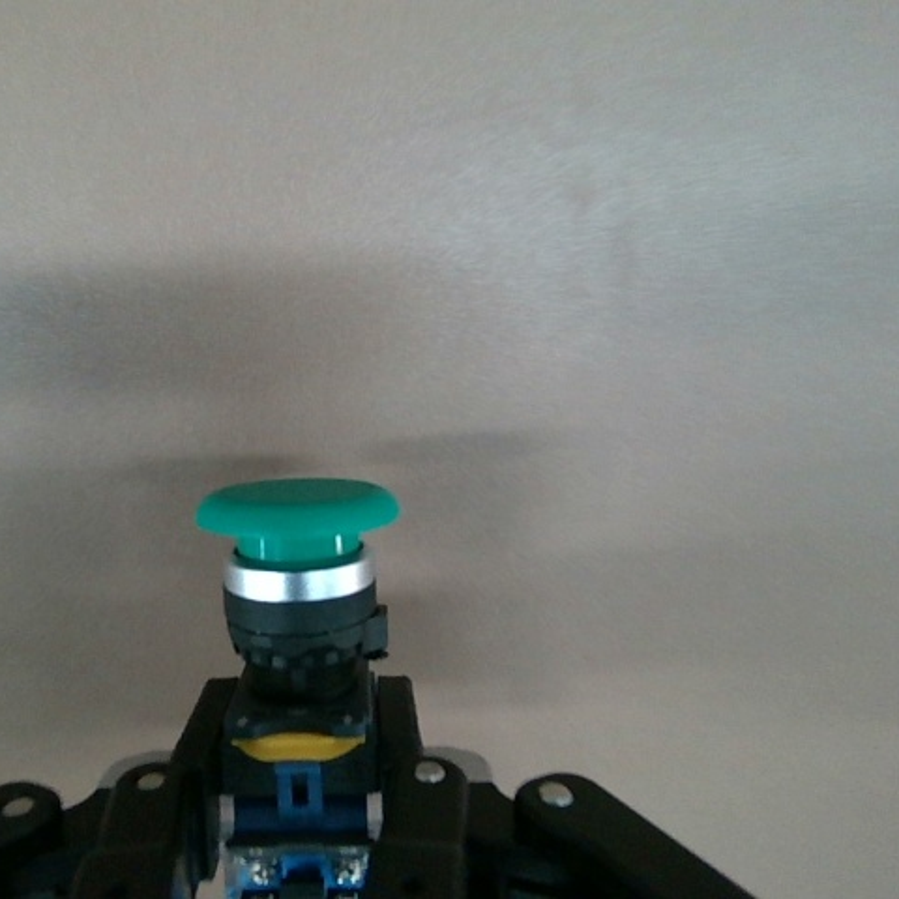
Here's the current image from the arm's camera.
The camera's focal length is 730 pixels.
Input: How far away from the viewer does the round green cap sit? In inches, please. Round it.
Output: 5 inches.
